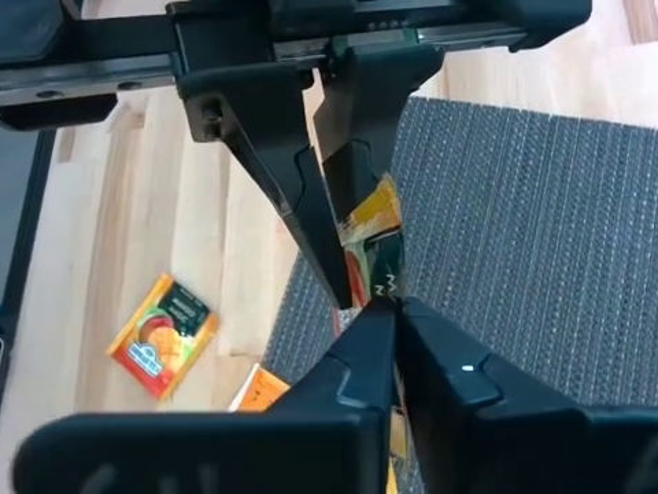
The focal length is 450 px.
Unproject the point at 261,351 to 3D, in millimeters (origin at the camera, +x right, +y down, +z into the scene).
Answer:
(-49, 77, 332)

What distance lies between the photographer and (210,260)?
36.5 cm

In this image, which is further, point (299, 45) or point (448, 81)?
point (448, 81)

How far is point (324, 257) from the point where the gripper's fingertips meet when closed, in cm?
3.7

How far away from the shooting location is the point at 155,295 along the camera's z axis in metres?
0.37

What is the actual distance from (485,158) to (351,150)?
228 mm

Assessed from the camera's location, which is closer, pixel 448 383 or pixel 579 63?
pixel 448 383

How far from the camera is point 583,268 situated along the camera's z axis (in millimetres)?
289

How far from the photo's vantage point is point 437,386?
7.4cm

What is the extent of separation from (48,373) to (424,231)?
0.32 m

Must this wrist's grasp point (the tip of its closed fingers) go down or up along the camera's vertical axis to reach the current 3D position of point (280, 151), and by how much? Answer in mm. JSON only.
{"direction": "up", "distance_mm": 45}

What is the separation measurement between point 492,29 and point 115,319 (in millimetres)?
347

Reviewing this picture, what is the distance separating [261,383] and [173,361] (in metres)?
0.07

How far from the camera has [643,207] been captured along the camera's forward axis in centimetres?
28.9

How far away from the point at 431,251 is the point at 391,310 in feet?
0.76

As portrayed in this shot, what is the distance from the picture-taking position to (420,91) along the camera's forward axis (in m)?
0.36

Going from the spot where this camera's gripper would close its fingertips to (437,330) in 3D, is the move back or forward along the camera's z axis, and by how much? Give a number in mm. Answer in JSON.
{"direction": "back", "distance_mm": 24}

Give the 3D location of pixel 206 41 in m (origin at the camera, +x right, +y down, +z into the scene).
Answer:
(-0.031, -0.053, 0.117)

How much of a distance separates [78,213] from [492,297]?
36.0 cm

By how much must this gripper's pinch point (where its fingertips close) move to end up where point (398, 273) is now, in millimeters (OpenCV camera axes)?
(-1, -12, 4)

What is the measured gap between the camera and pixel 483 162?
0.33 meters

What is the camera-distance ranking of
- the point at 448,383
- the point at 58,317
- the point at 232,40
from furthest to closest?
1. the point at 58,317
2. the point at 232,40
3. the point at 448,383

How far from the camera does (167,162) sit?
405 millimetres

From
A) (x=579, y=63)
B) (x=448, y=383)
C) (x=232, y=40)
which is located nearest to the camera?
(x=448, y=383)

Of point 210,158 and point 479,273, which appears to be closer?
point 479,273

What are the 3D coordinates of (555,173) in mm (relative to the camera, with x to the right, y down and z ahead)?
(164, -53, 312)

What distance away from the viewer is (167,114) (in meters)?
0.42
